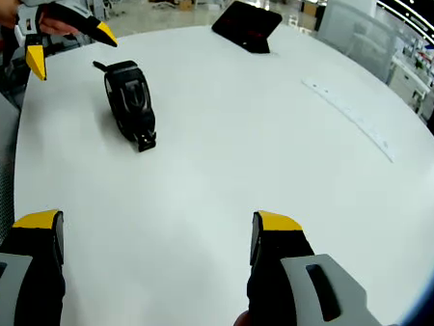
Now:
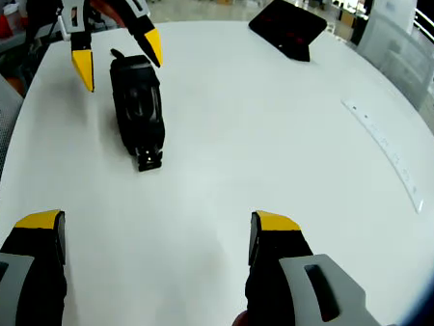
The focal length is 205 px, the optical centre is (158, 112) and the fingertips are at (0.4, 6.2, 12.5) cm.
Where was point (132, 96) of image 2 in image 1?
[129, 89]
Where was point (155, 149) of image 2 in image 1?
[149, 132]
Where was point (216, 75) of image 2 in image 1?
[188, 74]
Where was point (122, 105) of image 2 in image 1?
[120, 99]
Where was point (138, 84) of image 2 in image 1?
[131, 81]
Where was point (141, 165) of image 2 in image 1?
[139, 146]
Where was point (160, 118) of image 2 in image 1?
[150, 107]
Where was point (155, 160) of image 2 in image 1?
[151, 140]
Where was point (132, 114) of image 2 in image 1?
[129, 105]
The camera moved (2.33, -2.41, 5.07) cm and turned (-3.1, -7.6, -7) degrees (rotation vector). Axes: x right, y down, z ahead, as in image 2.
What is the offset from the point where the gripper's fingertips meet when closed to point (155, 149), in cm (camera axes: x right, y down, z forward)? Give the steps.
In image 1: (149, 132)
Lens distortion: small
With the camera's turn undone = (149, 132) rotated by (3.1, 7.6, 7) degrees = (174, 121)
Shift in y = 121 − 149 = -28 px
Pixels from centre = 121 − 112 = 9 px
Depth = (focal length × move down − pixels from centre × move ahead) / shift = (205 × (-2.41) − 9 × 5.07) / (-28) = (-494.05 − 45.63) / (-28) = -539.68 / (-28) = 19.3 cm
Right of the camera = (x − centre x) × depth / focal length = (155 − 158) × 19.3 / 205 = -0.3 cm
Down from the camera = (y − centre y) × depth / focal length = (149 − 112) × 19.3 / 205 = 3.5 cm
Offset = (right, down, depth) − fingertips = (-0.3, 3.5, 19.3) − (0.4, 6.2, 12.5) = (-0.7, -2.7, 6.8) cm
Would the fingertips close on that exact spot? no
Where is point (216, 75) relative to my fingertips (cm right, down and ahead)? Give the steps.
In image 1: (188, 74)
Lens distortion: small
With the camera's turn undone = (188, 74) rotated by (3.1, 7.6, 7) degrees = (222, 67)
Shift in y = 67 − 75 = -8 px, too small to triangulate
Estimated depth ≈ 32.4 cm
Right of the camera ≈ 9.6 cm
Down from the camera ≈ -6.0 cm
Offset = (right, down, depth) − fingertips = (9.6, -6.0, 32.4) − (0.4, 6.2, 12.5) = (9.2, -12.2, 19.9) cm
Would the fingertips close on that exact spot? no
